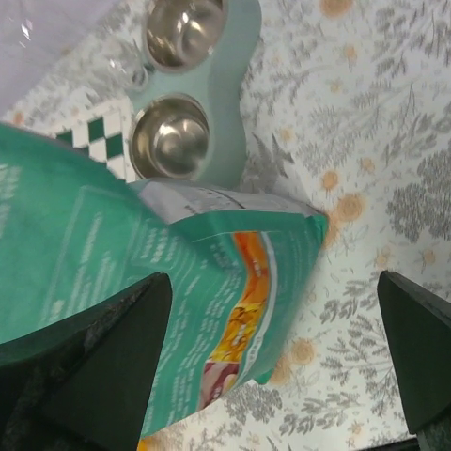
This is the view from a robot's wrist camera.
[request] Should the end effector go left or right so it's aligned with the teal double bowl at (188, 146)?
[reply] That's left.
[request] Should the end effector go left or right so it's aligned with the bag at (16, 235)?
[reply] That's left.
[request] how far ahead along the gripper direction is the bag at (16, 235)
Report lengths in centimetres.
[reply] 5.5 centimetres forward.
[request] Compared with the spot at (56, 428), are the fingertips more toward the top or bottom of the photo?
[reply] The fingertips are closer to the top edge than the spot at (56, 428).
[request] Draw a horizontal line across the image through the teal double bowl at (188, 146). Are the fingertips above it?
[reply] No.
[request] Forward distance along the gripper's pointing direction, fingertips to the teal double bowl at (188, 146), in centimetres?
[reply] Something like 34.2 centimetres.
